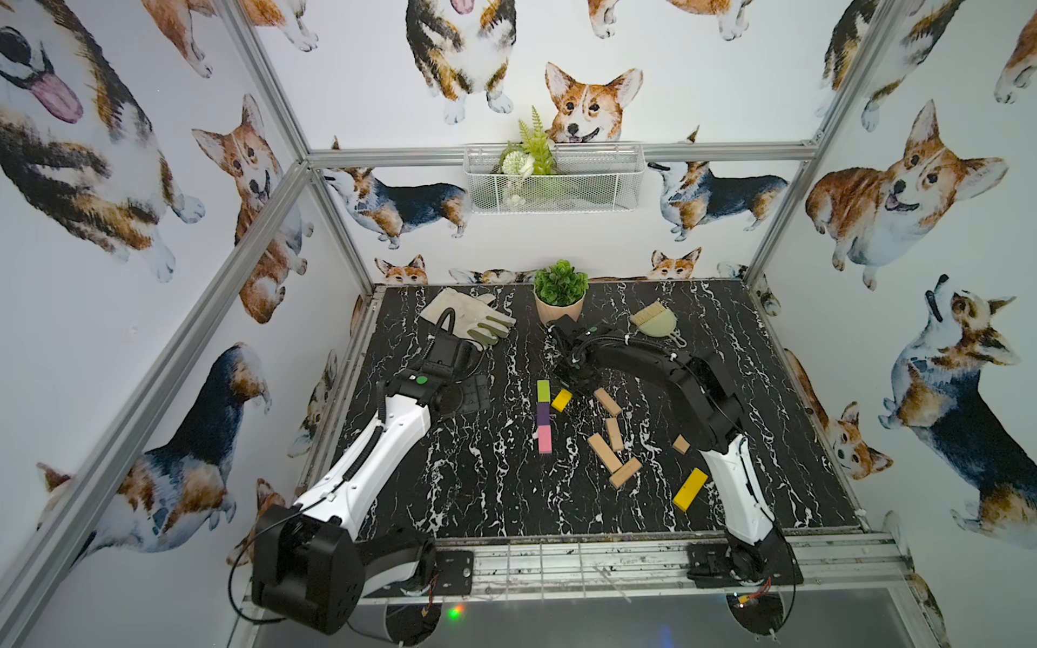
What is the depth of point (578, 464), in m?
0.887
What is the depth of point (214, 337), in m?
0.636
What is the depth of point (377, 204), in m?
1.056
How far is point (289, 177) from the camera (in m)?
0.881
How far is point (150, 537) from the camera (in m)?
0.559
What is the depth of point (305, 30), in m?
0.764
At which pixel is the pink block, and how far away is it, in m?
(544, 435), 0.921 m
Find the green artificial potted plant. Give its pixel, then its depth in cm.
(561, 284), 102.8 cm
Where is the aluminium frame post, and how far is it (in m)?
(236, 12), 0.714 m
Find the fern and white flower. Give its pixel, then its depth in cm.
(531, 155), 83.4 cm
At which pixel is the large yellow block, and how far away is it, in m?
(695, 481), 0.857 m
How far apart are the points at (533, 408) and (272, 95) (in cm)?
86.3
